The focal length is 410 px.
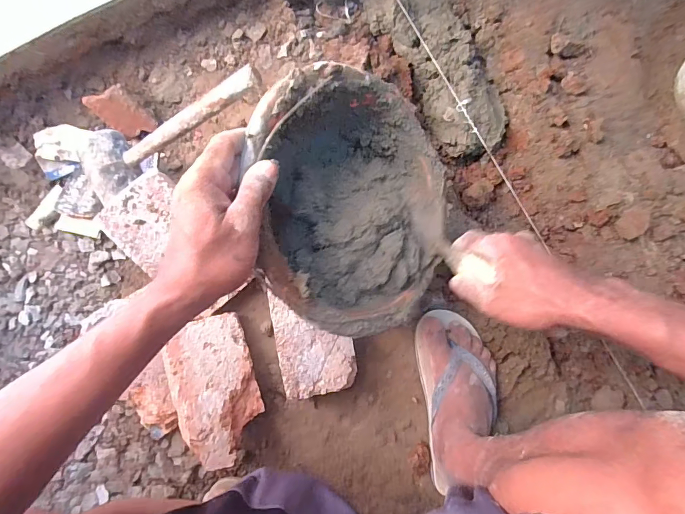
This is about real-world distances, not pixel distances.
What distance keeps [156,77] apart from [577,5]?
0.67m

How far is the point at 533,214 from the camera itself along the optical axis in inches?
26.70

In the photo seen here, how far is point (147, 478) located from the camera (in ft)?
1.92

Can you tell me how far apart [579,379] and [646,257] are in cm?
22.4

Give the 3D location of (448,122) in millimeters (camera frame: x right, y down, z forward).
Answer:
(168, -214, 645)

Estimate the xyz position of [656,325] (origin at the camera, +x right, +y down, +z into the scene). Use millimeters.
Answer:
(227, 50, 293)

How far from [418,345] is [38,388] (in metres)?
0.45

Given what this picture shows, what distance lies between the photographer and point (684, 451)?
0.19 metres

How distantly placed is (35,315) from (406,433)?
57.2cm

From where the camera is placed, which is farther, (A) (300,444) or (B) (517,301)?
(A) (300,444)

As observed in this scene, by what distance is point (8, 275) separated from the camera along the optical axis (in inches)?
23.63

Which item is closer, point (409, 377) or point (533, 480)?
point (533, 480)

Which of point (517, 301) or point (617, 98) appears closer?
point (517, 301)

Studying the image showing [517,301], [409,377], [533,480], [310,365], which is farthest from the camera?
[409,377]

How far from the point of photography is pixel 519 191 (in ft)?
2.24

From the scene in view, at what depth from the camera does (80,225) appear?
0.60 m

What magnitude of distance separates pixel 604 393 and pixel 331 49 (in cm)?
68.2

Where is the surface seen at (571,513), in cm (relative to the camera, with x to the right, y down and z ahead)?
(12.9, 14.4, 22.8)

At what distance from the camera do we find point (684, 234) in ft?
2.19

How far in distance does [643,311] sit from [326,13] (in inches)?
24.07

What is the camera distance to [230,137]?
304 millimetres

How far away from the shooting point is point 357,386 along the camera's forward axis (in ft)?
1.97

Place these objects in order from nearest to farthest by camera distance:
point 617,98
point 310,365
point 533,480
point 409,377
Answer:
point 533,480
point 310,365
point 409,377
point 617,98
